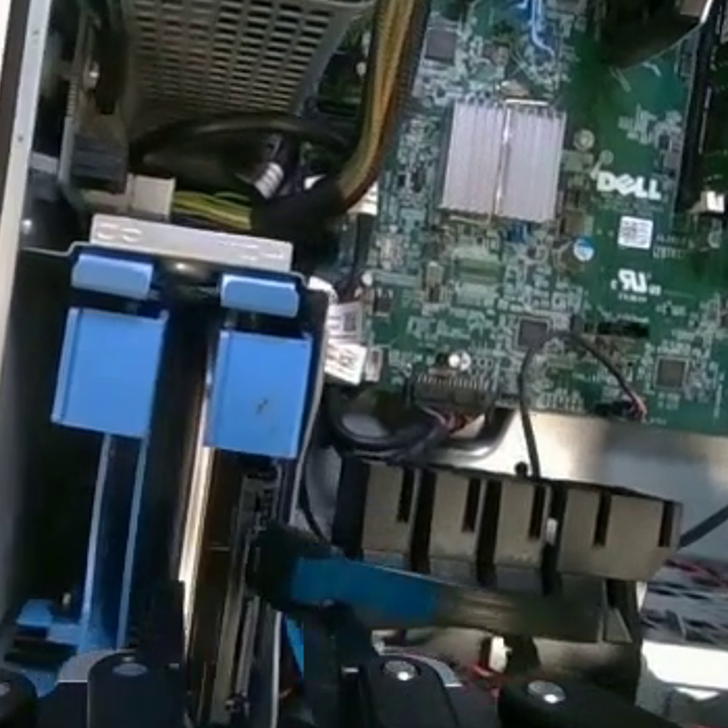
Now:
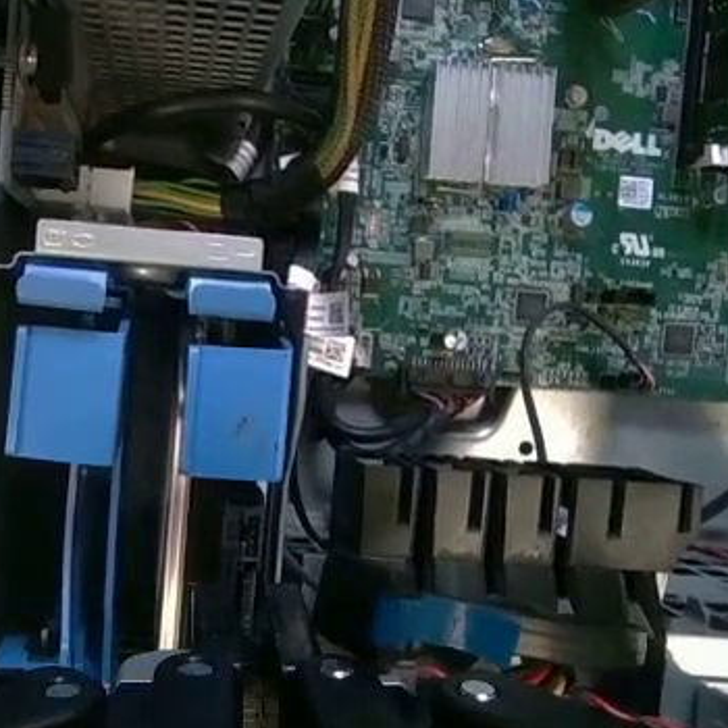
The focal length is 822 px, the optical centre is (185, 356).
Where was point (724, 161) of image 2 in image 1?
[719, 207]
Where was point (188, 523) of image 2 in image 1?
[209, 492]
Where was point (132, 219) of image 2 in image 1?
[171, 222]
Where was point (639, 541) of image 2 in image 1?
[621, 552]
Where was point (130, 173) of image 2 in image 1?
[170, 183]
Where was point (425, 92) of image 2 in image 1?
[443, 127]
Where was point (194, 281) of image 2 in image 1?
[227, 278]
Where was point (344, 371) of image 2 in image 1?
[354, 379]
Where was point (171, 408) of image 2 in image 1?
[196, 396]
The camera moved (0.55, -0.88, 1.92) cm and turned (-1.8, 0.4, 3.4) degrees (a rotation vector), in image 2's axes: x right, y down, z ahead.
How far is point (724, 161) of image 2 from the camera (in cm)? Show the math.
Same point in image 1: (719, 207)
Lens distortion: too large to triangulate
Estimated depth ~ 28.3 cm
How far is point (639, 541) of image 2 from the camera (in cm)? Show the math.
Same point in image 1: (621, 552)
Lens distortion: small
With the camera's turn undone = (621, 552) rotated by (1.8, -0.4, -3.4) degrees = (621, 499)
Disparity in y = 499 - 541 = -42 px
Pixels from centre = 499 - 356 = 143 px
Depth = (focal length * move down - pixels from centre * move ahead) / disparity = (822 * (-0.88) - 143 * 1.92) / (-42) = (-723.36 - 274.56) / (-42) = -997.92 / (-42) = 23.8 cm
